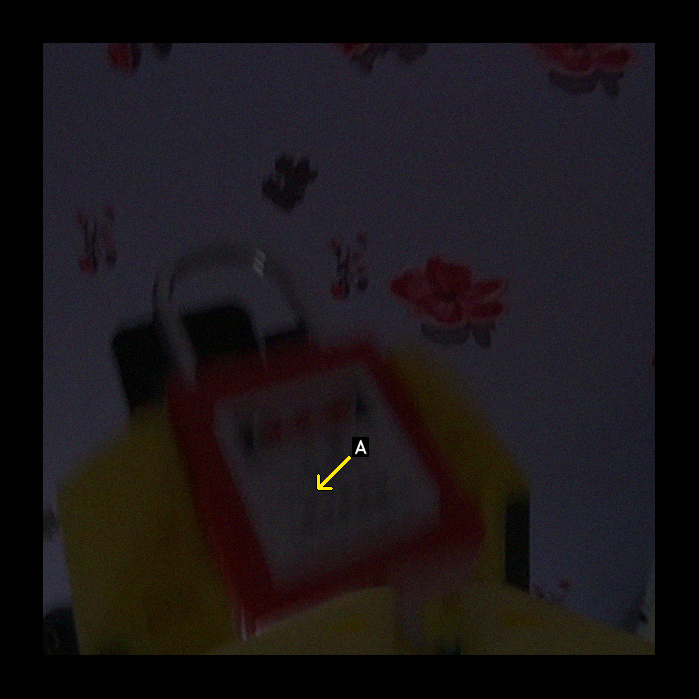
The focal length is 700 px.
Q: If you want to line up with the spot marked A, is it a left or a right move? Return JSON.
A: {"answer": "left"}
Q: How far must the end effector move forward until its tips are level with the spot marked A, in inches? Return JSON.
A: {"answer_in": 0.7}
